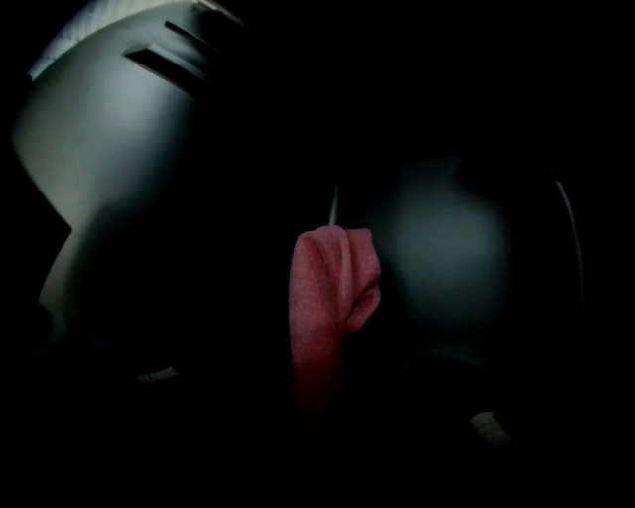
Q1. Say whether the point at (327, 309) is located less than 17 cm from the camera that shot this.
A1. Yep.

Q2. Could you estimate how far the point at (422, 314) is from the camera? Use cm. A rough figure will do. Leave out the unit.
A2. 11

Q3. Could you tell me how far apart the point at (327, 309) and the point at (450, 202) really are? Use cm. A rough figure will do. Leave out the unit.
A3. 14

